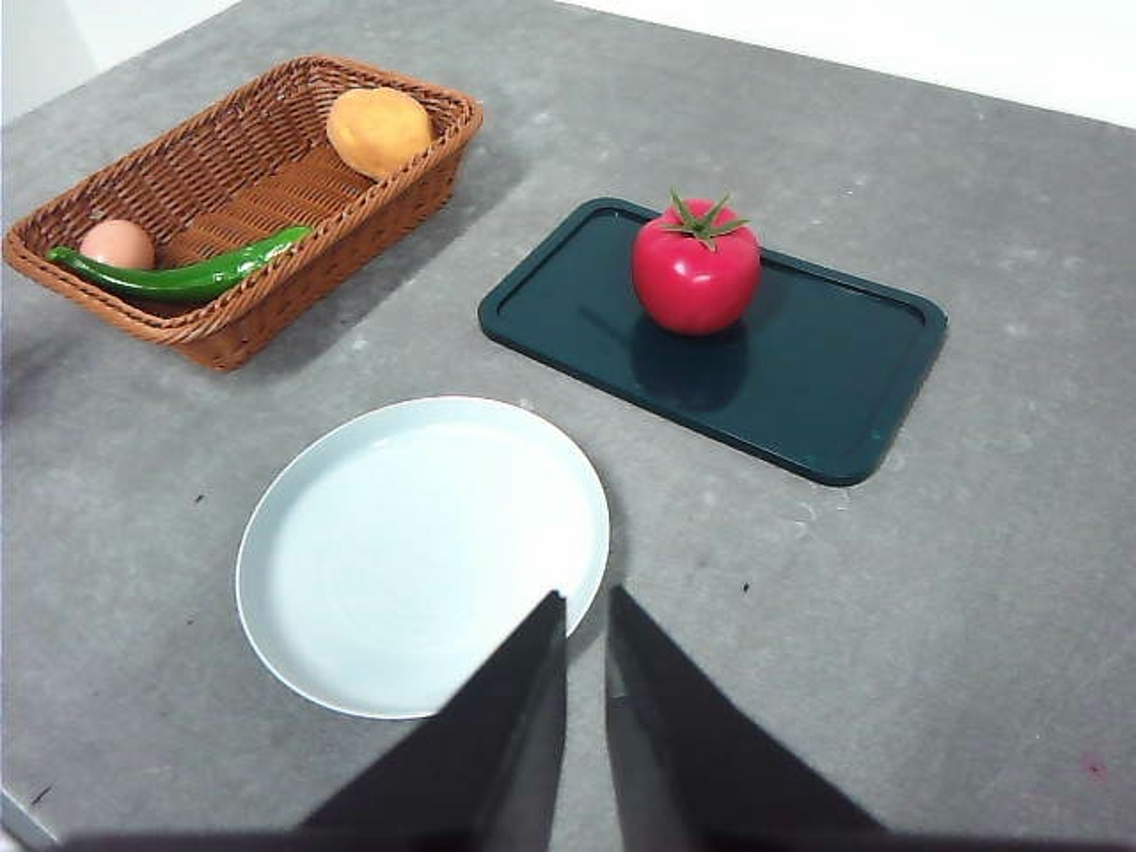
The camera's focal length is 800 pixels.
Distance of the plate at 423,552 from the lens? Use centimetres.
41.1 centimetres
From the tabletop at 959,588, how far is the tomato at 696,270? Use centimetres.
21.4 centimetres
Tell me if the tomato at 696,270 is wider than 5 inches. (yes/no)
no
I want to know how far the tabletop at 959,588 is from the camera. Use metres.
0.390 metres
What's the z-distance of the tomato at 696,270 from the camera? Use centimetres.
45.5 centimetres
